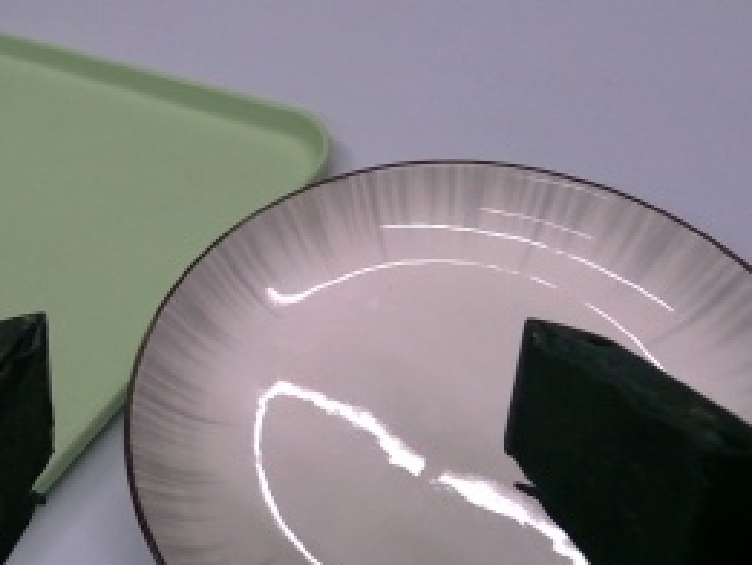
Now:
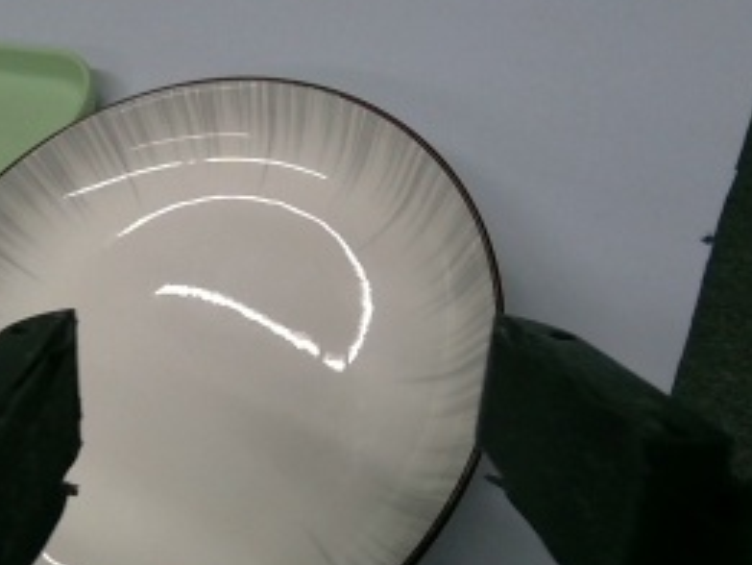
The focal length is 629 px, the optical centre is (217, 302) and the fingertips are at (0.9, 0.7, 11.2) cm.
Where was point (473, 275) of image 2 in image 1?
out of view
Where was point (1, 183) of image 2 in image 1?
[262, 217]
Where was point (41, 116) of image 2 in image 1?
[269, 168]
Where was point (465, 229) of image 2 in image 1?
out of view
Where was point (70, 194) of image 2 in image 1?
[318, 238]
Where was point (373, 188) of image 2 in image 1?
[661, 289]
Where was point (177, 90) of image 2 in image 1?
[450, 165]
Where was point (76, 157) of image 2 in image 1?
[334, 206]
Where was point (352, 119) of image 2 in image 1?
[646, 223]
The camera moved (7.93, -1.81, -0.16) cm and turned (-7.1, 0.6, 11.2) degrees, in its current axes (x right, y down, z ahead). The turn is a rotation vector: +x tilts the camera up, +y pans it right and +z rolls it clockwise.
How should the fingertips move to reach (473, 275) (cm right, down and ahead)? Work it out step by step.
In image 1: out of view, so can't triangulate
Estimated depth ≈ 15.3 cm
Right of the camera = (x - centre x) * depth / focal length = (473 - 217) * 15.3 / 629 = 6.2 cm
Down from the camera = (y - centre y) * depth / focal length = (275 - 302) * 15.3 / 629 = -0.7 cm
From the fingertips = (right, down, depth) - fingertips = (6.2, -0.7, 15.3) - (0.9, 0.7, 11.2) = (5.3, -1.4, 4.1) cm
Between the fingers? no
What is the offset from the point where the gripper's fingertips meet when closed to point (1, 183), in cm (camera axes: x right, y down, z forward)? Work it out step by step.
In image 1: (262, 217)
Lens distortion: small
With the camera's turn undone = (262, 217) rotated by (7.1, -0.6, -11.2) degrees = (231, 130)
Shift in x = 231 - 1 = 230 px
Pixels from centre = 231 - 217 = 14 px
Depth = (focal length * move right - pixels from centre * move ahead) / shift = (629 * 7.93 - 14 * (-0.16)) / 230 = (4987.97 - (-2.24)) / 230 = 4990.21 / 230 = 21.7 cm
Right of the camera = (x - centre x) * depth / focal length = (1 - 217) * 21.7 / 629 = -7.5 cm
Down from the camera = (y - centre y) * depth / focal length = (183 - 302) * 21.7 / 629 = -4.1 cm
From the fingertips = (right, down, depth) - fingertips = (-7.5, -4.1, 21.7) - (0.9, 0.7, 11.2) = (-8.4, -4.8, 10.5) cm
Between the fingers? no
